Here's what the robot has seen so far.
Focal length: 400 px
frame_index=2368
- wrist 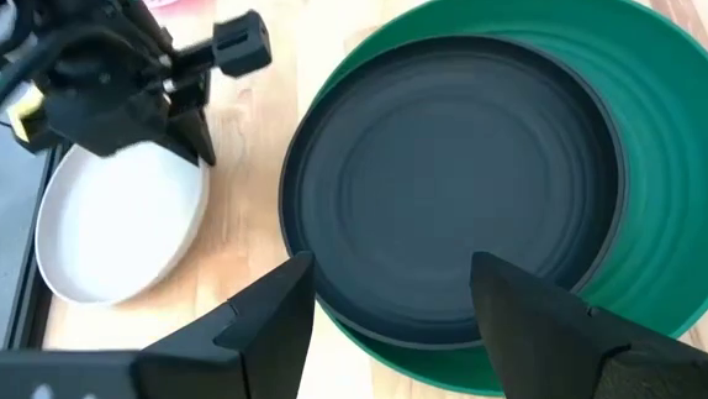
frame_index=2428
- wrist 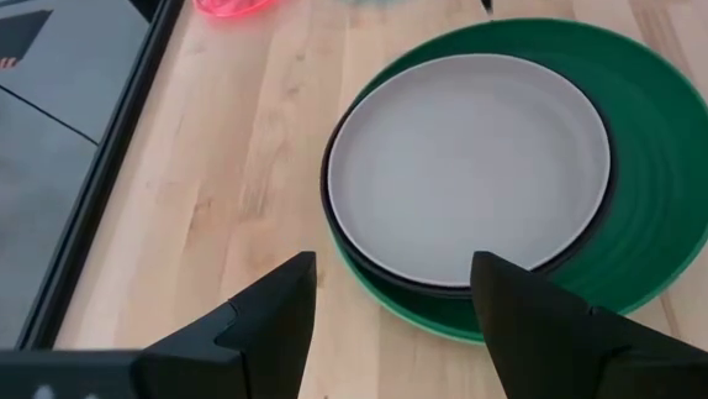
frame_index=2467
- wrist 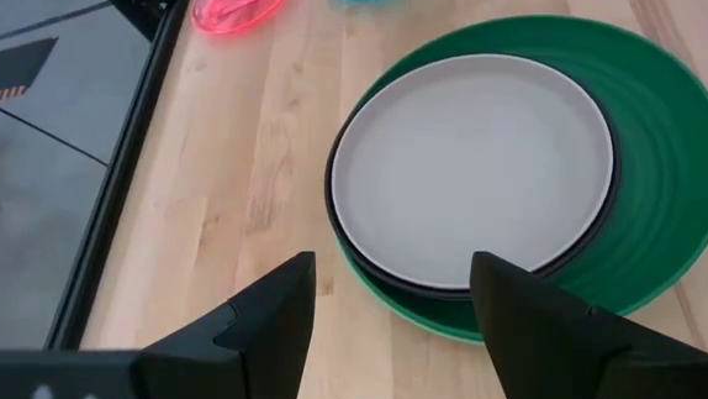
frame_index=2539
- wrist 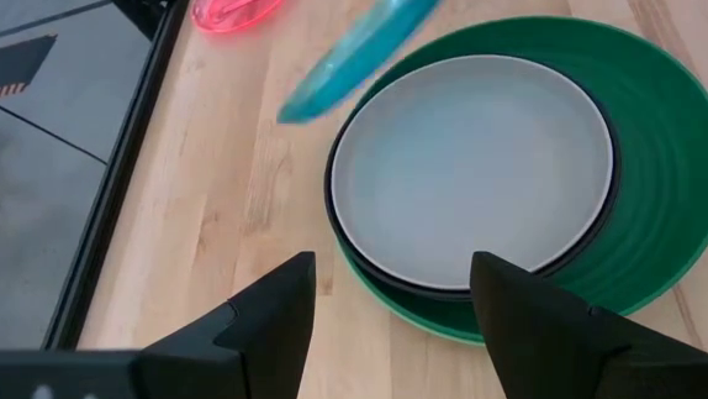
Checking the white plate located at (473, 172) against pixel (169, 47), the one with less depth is the white plate located at (473, 172).
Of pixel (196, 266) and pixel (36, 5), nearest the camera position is pixel (196, 266).
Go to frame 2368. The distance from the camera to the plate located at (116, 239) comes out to 14.3 inches.
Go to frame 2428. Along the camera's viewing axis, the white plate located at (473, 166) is 11.5 inches out.
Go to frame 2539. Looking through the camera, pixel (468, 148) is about 11.8 inches away.
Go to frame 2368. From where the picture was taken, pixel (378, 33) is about 11.3 inches away.
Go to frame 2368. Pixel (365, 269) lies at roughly 9.8 inches from the camera.
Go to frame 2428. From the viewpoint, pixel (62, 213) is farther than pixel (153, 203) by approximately 51.2 inches.
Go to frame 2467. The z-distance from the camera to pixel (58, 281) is 64.5 inches.
